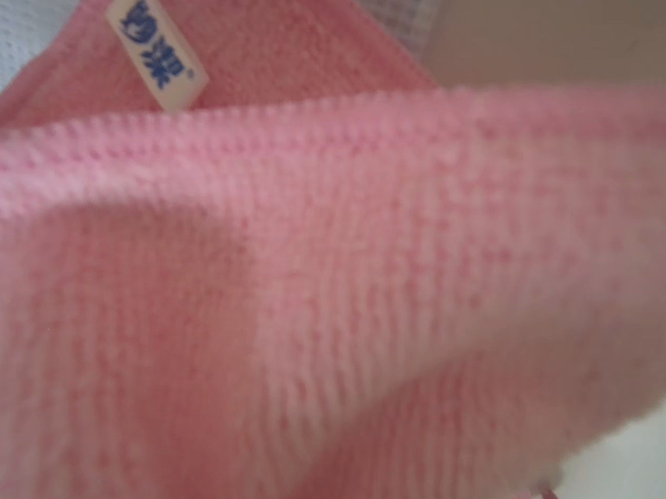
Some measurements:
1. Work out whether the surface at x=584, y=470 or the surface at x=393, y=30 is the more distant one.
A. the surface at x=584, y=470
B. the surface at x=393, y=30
A. the surface at x=584, y=470
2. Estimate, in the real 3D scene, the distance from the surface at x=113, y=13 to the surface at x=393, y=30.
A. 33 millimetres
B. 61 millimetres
B. 61 millimetres
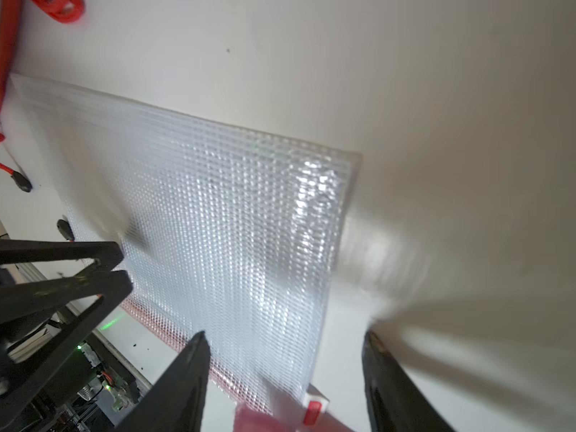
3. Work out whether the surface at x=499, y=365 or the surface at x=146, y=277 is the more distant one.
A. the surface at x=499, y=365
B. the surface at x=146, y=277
B. the surface at x=146, y=277
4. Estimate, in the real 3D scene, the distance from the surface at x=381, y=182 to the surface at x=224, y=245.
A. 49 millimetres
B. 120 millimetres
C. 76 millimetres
C. 76 millimetres
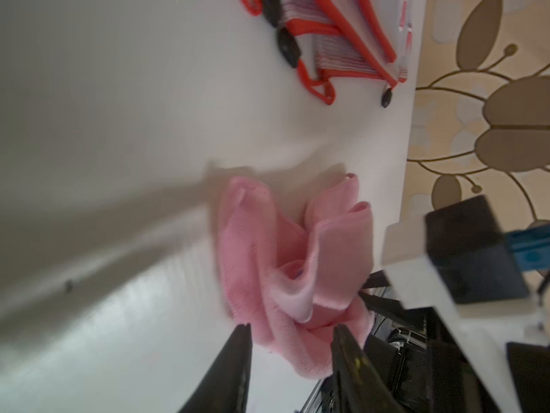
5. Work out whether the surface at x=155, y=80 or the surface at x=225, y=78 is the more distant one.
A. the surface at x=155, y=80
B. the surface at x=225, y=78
B. the surface at x=225, y=78
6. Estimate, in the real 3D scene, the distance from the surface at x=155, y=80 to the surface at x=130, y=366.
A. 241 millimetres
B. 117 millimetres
B. 117 millimetres
